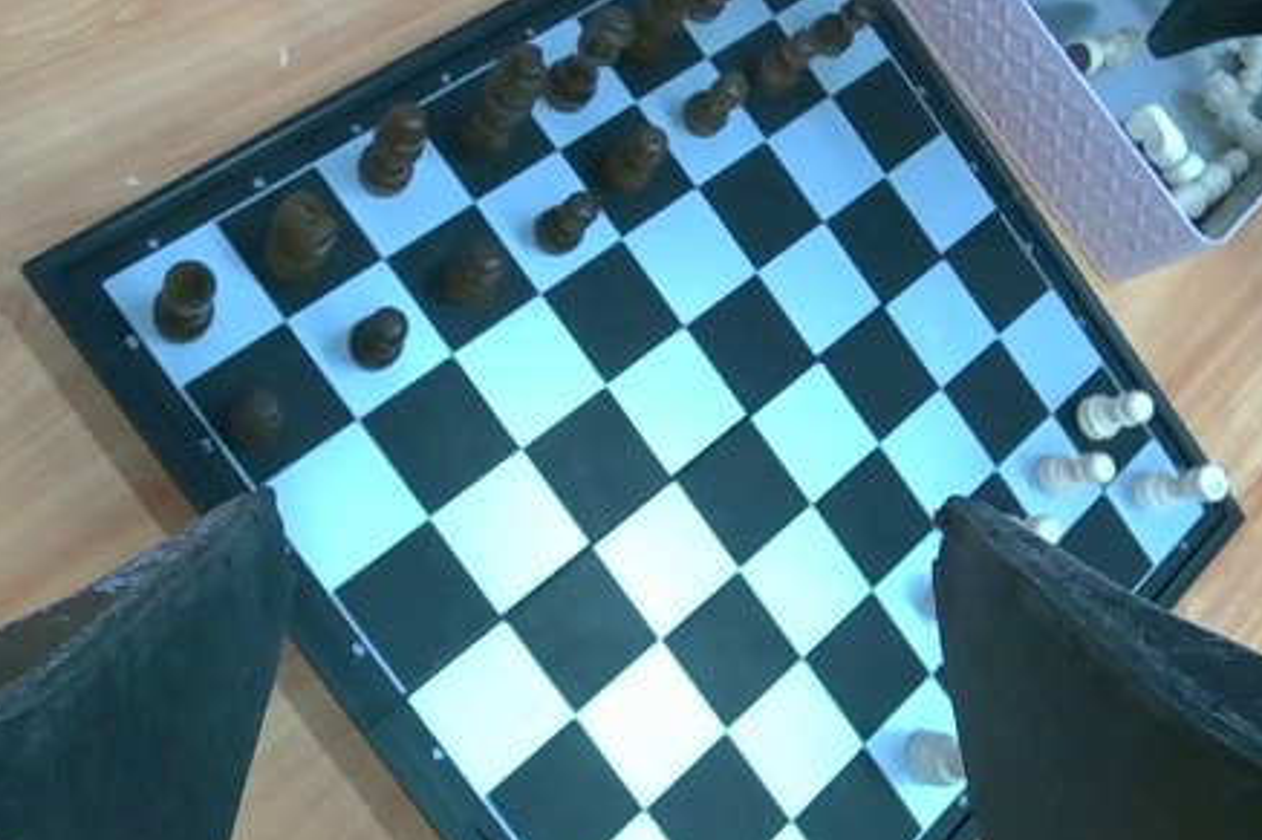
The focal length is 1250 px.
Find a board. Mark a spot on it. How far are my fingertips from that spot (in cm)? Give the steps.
Where the fingertips would meet: at (611, 525), depth ≈ 14.9 cm
Board: at (613, 497), depth ≈ 38.9 cm
Forward = object depth - fingertip depth = 38.9 - 14.9 = 24.0 cm
Right of the fingertips ≈ -0.2 cm
Down from the fingertips ≈ 2.0 cm
Total distance = √(forward² + right² + down²) = √(24.0² + (-0.2)² + 2.0²) = 24.1 cm
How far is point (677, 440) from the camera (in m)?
0.402
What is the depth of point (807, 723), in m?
0.397
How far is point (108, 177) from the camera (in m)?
0.372
